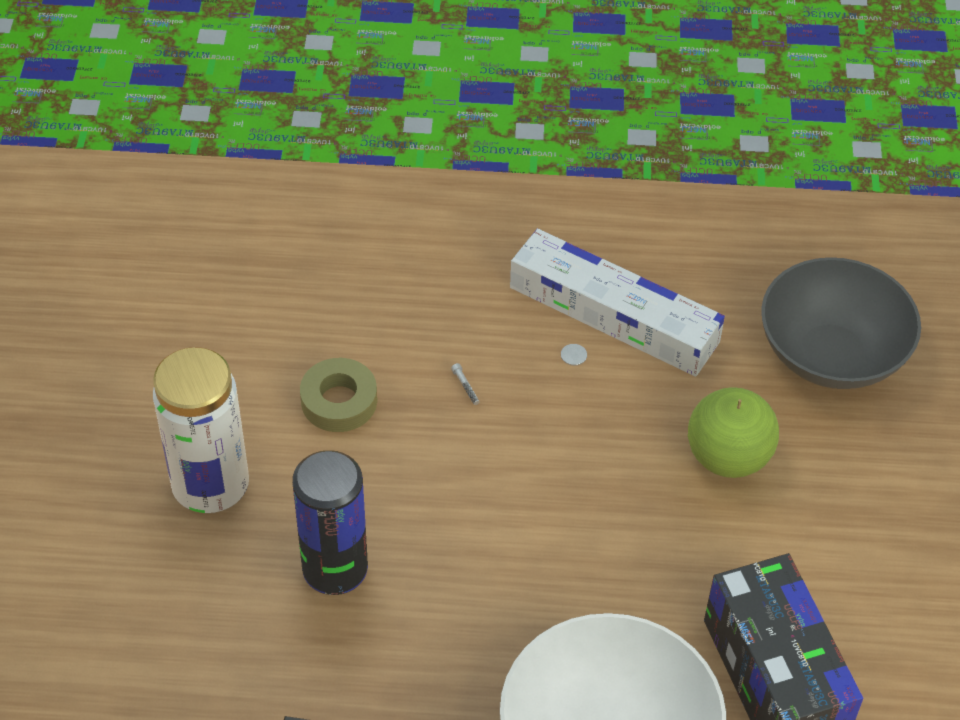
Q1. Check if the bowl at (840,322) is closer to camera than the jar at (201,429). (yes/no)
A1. No.

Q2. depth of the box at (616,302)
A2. From where the picture was taken, the box at (616,302) is about 1.66 metres away.

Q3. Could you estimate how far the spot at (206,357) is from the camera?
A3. The spot at (206,357) lies at roughly 1.48 metres from the camera.

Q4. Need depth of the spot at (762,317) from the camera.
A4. The z-distance from the camera to the spot at (762,317) is 1.64 metres.

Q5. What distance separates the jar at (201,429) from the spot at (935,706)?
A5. In the real scene, the jar at (201,429) and the spot at (935,706) are separated by 0.61 metres, point to point.

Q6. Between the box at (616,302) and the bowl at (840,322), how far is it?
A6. Measured in 3D, the distance from the bowl at (840,322) to the box at (616,302) is 0.21 metres.

